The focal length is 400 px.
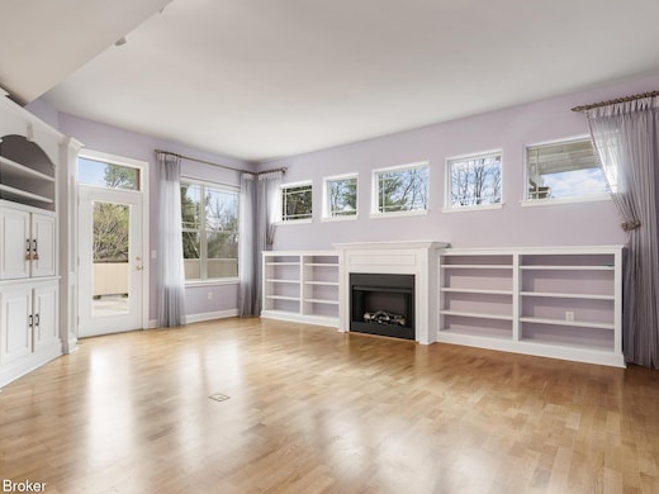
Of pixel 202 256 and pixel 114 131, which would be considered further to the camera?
pixel 202 256

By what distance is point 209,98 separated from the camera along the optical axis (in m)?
4.50

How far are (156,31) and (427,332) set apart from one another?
437cm

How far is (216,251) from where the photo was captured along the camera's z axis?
23.3 feet

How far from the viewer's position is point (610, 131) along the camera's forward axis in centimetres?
441

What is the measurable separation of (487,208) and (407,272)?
4.29 feet

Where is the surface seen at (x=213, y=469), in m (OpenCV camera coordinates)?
(-0.60, 1.14, 2.04)

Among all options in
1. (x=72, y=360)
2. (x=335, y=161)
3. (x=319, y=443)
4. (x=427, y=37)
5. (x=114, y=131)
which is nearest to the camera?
(x=319, y=443)

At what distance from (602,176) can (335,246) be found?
11.1 feet

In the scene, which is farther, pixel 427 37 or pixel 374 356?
pixel 374 356

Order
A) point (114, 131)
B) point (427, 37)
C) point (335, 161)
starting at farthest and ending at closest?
point (335, 161) → point (114, 131) → point (427, 37)

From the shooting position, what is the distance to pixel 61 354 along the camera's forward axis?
4.32 meters

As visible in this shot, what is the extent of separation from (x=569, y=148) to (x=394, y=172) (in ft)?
7.47

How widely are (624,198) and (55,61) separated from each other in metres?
5.42

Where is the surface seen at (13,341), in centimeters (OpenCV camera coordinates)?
(-283, 84, 343)

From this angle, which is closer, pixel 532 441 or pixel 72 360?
pixel 532 441

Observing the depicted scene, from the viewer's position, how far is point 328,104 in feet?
15.7

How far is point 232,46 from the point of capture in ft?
11.0

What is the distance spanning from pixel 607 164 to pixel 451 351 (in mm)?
2643

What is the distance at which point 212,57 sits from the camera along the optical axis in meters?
3.55

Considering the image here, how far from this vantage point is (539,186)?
4952 mm

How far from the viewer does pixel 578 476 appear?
6.82 ft

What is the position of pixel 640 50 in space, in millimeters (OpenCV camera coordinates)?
(2787, -1774, 3694)
